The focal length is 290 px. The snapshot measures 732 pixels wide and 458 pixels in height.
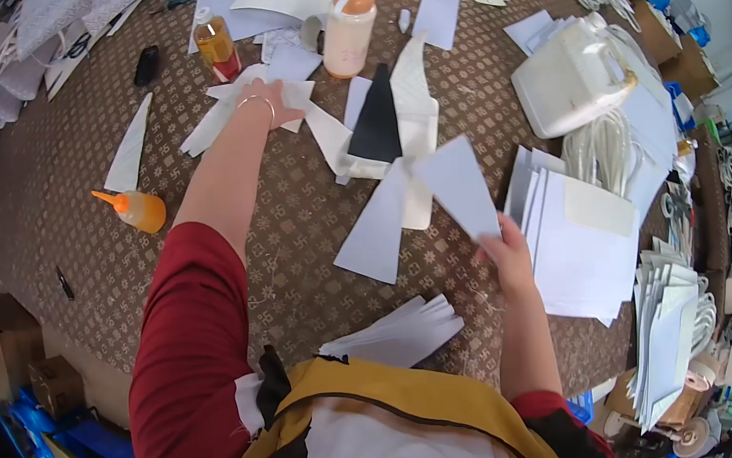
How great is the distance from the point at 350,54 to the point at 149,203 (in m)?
0.432

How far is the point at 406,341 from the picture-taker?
0.462 meters

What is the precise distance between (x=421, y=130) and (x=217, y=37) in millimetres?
429

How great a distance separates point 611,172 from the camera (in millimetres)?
535

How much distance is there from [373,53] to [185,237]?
537 millimetres

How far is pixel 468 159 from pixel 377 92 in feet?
0.757

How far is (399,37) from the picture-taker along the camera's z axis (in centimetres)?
56.6

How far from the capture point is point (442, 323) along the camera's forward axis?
477 millimetres

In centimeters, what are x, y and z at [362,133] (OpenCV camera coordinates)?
(-0.8, -17.4, 51.9)

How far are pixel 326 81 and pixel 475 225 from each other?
1.306 feet

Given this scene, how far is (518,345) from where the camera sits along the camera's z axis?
360 mm

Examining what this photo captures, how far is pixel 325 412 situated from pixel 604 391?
6.626 ft

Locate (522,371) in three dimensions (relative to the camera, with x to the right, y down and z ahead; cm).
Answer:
(21.7, 21.1, 34.2)

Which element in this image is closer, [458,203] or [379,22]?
[458,203]

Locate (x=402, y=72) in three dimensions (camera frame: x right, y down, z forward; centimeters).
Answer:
(7.1, -32.5, 54.8)

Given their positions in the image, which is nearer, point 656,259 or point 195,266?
point 195,266

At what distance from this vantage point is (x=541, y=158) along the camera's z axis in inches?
21.45

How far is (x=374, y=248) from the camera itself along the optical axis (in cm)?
51.0

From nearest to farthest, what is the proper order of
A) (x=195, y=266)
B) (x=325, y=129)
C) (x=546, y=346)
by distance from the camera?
(x=195, y=266) < (x=546, y=346) < (x=325, y=129)

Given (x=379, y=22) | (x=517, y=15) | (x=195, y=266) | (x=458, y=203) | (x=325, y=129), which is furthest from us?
(x=517, y=15)

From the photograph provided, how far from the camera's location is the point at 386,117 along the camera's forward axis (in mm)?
535

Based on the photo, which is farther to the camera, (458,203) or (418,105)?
(418,105)

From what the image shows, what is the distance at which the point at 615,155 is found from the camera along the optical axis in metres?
0.521
